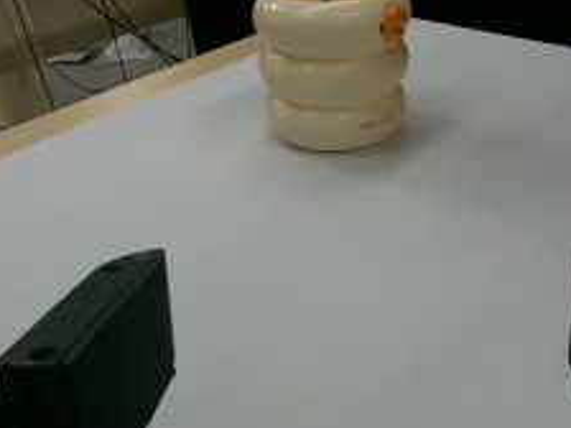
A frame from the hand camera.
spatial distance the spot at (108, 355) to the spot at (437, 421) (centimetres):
16.8
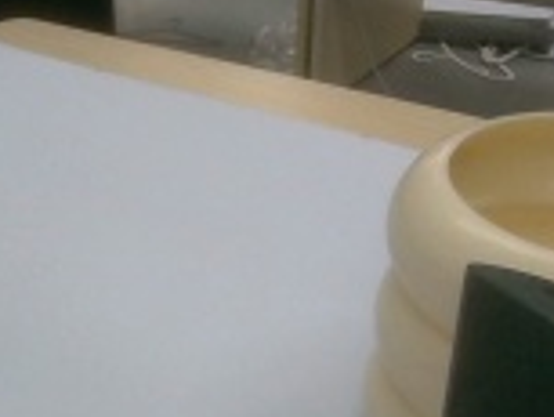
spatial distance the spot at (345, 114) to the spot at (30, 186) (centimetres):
21.1
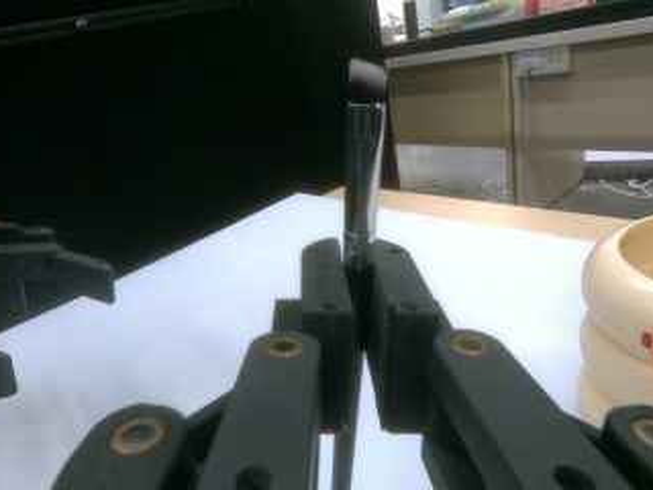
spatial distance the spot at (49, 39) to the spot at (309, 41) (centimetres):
71.4
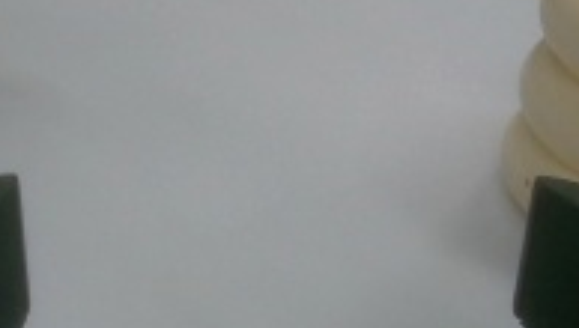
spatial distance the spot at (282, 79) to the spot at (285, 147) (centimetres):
6.3
